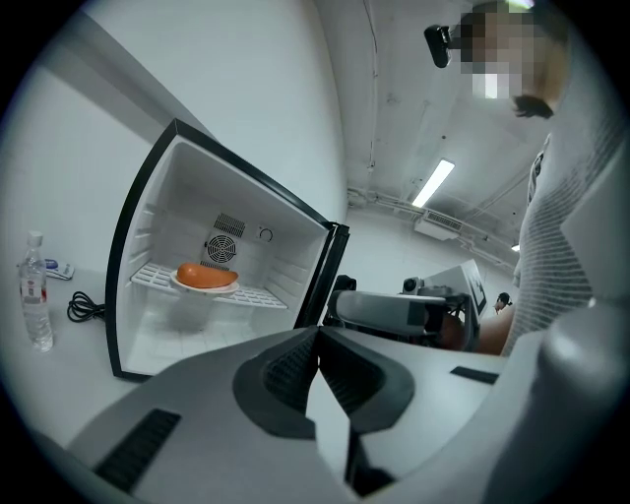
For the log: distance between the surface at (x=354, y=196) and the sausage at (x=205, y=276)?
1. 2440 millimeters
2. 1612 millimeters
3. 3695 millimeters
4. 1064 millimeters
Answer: 3.
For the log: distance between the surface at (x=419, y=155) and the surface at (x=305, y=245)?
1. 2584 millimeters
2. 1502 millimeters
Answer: 1.
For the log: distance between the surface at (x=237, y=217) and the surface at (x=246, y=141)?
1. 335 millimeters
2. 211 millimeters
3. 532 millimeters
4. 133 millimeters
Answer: 3.
